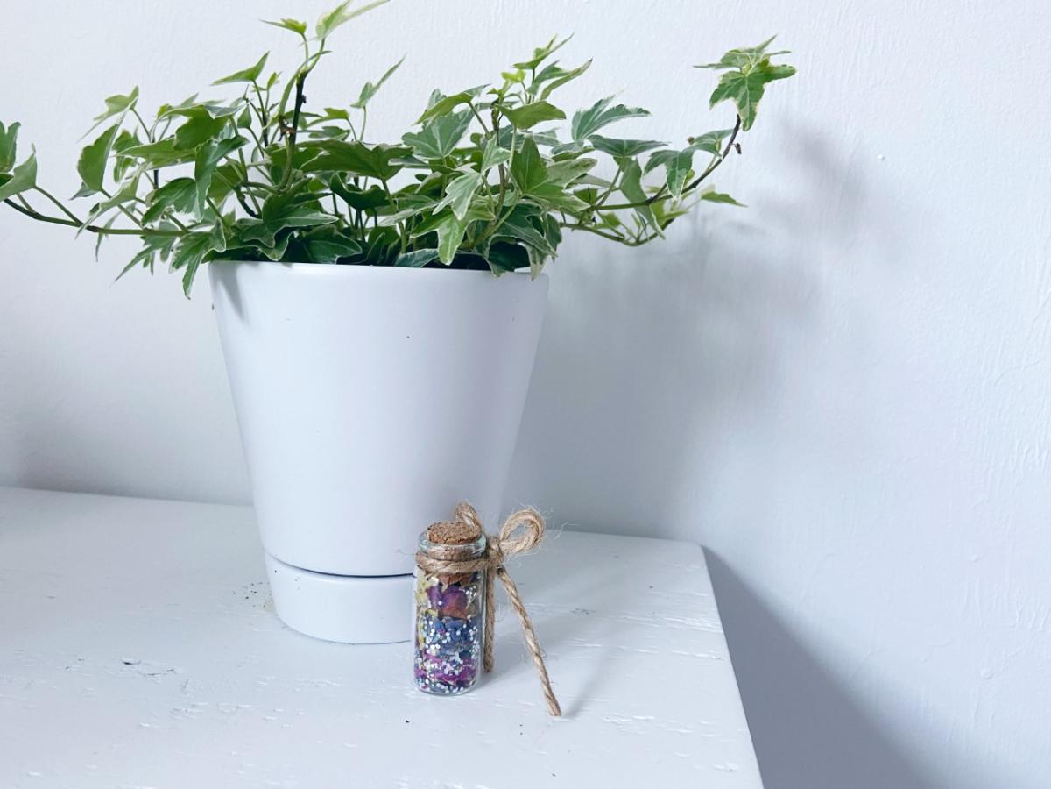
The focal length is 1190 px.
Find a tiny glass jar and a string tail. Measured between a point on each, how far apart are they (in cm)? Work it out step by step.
Tiny glass jar: at (448, 612), depth ≈ 41.3 cm
String tail: at (530, 642), depth ≈ 41.7 cm
Gap in the image plane ≈ 3.0 cm
Depth gap = 41.7 − 41.3 = 0.4 cm
Straight-line distance = √(gap in the image plane² + depth gap²) = √(3.0² + 0.4²) = 3.0 cm
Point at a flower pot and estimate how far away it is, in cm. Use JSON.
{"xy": [370, 422], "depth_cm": 42.1}
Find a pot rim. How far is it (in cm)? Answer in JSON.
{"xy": [363, 269], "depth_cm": 40.3}
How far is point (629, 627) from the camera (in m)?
0.479
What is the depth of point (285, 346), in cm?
41.8
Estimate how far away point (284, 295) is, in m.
0.412
